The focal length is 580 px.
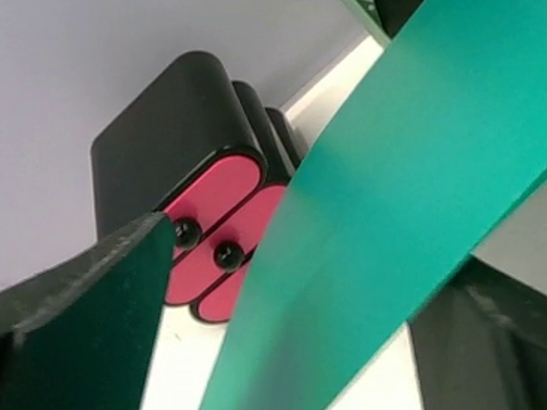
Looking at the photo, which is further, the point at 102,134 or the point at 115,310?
the point at 102,134

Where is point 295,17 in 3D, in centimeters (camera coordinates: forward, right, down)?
(73.5, 2.9, -24.2)

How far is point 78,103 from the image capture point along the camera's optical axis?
732 millimetres

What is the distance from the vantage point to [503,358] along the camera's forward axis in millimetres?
71

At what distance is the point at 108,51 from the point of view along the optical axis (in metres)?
0.698

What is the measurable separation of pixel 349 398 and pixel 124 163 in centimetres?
31.7

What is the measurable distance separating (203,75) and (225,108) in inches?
2.51

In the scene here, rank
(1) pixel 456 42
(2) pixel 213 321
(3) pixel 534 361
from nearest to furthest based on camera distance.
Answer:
(3) pixel 534 361 < (1) pixel 456 42 < (2) pixel 213 321

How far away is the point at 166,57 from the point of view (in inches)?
28.51

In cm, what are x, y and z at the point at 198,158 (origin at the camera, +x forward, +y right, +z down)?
(52.1, -6.5, -4.2)

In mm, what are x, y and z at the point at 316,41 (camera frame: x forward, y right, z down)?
(765, 58, -220)

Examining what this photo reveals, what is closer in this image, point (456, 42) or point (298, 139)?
point (456, 42)

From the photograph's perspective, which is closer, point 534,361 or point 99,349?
point 534,361

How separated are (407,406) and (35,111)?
54.4 cm

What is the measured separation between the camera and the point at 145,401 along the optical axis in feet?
2.314

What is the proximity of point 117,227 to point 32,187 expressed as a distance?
296 millimetres

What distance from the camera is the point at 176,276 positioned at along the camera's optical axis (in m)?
0.591

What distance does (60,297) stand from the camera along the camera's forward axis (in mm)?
92

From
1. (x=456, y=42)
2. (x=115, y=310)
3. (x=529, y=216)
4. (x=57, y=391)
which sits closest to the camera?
(x=57, y=391)

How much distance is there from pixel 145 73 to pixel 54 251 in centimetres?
31.5

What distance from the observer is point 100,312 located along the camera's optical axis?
0.102 m

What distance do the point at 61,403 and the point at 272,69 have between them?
2.364 ft

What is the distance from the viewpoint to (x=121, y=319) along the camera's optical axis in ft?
0.371
